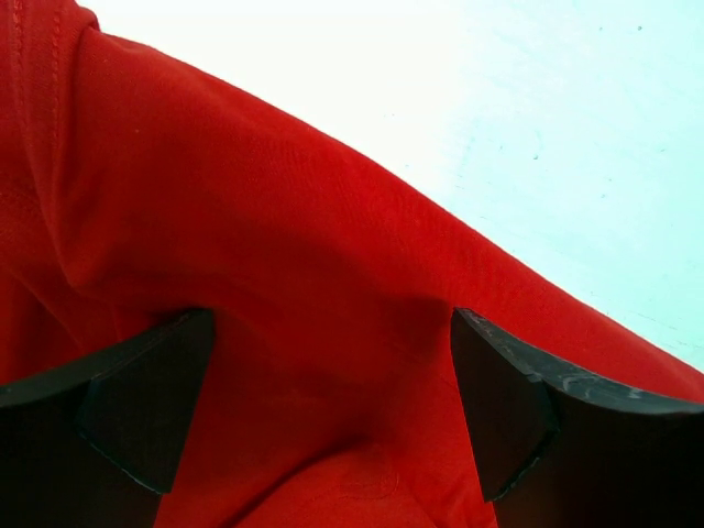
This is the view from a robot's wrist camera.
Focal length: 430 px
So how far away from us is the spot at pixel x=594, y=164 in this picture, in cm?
18.9 centimetres

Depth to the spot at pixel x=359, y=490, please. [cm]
17.1 centimetres

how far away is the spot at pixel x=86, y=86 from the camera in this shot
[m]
0.117 metres

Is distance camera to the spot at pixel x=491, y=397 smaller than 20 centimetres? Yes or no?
yes

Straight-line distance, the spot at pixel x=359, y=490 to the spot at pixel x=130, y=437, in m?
0.105 metres

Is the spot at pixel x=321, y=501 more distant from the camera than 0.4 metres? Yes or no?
no

